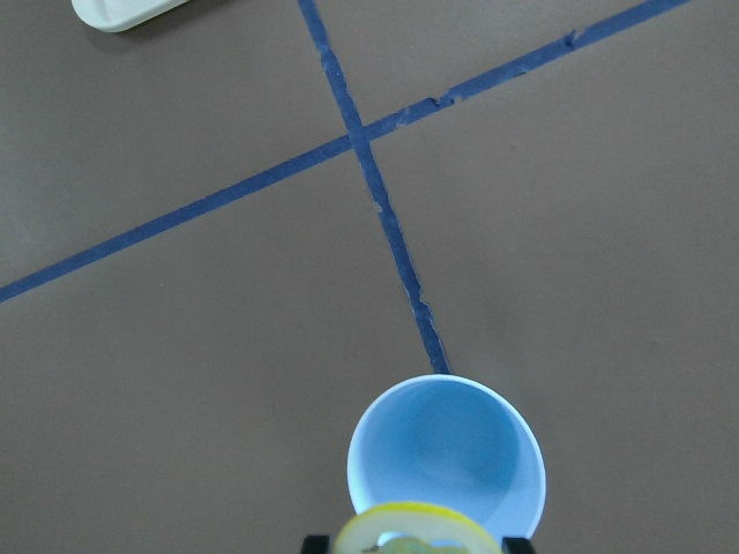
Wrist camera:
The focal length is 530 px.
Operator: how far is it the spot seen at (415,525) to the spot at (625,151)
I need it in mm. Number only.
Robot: 227
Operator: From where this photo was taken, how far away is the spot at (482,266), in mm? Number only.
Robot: 294
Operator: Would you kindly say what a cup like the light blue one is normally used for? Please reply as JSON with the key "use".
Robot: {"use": "holding drinks"}
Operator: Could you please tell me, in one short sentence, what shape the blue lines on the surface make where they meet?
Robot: The blue lines form a cross.
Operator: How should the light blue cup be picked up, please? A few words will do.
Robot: Gently, by its rim or sides.
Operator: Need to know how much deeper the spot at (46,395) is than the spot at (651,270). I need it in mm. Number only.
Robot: 73
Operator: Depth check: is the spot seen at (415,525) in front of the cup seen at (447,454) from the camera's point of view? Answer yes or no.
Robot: yes
